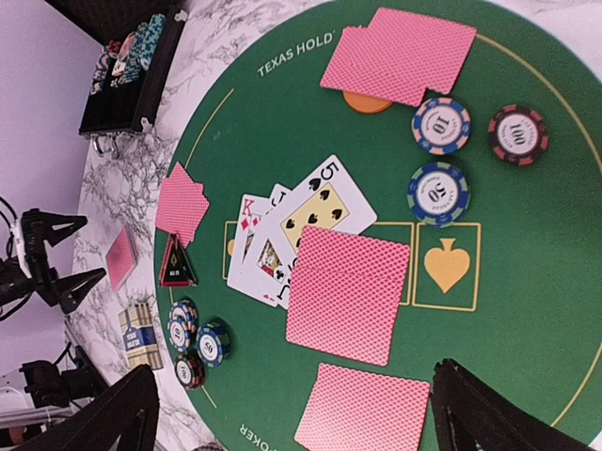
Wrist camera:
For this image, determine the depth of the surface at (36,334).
approximately 59.4 centimeters
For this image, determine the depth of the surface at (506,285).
approximately 16.8 centimeters
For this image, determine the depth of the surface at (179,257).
approximately 33.9 centimeters
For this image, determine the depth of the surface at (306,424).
approximately 23.6 centimeters
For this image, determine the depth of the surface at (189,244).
approximately 34.2 centimeters
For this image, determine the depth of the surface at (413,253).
approximately 20.5 centimeters
